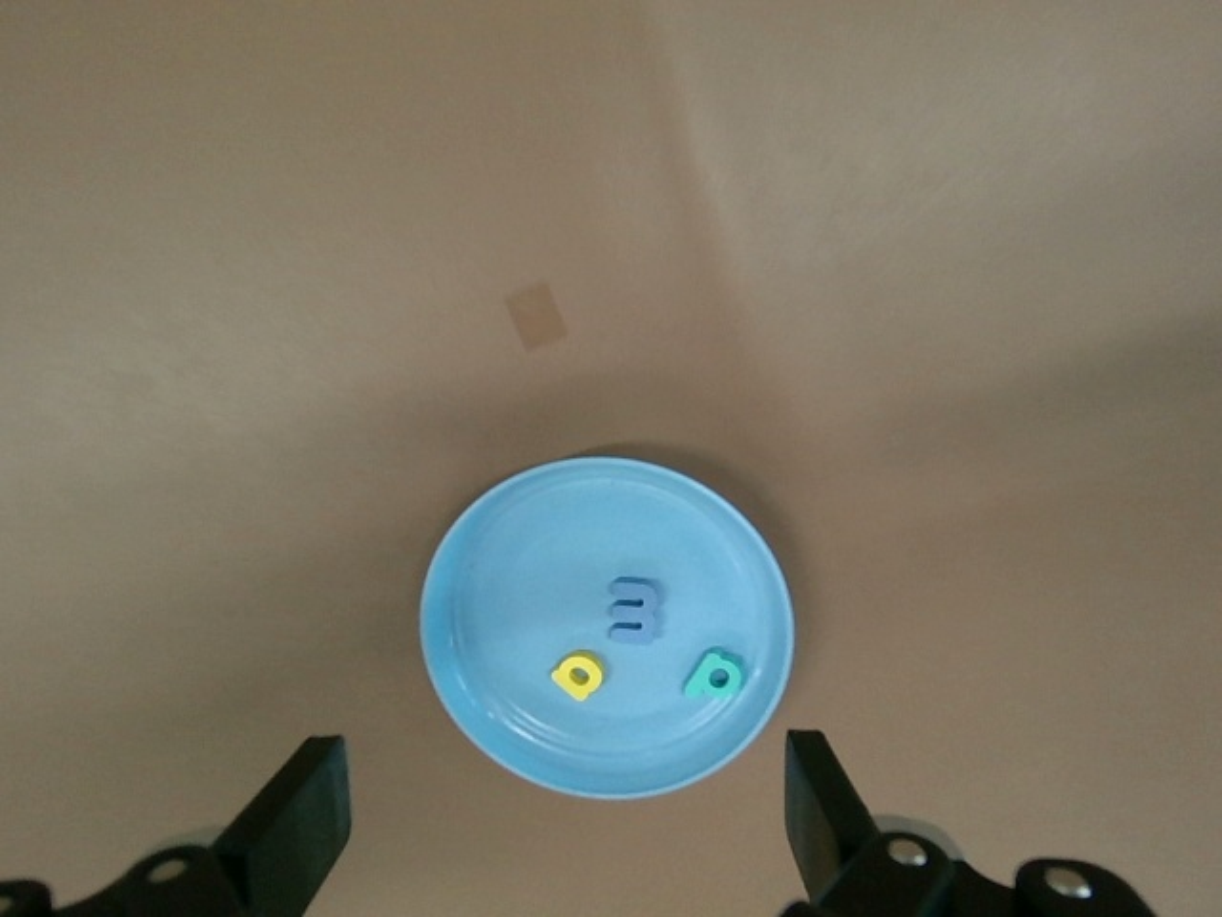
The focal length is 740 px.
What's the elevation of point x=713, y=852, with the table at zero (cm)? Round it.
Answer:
approx. 0 cm
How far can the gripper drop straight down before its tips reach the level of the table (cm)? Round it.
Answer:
approx. 24 cm
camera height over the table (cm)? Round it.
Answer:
approx. 38 cm
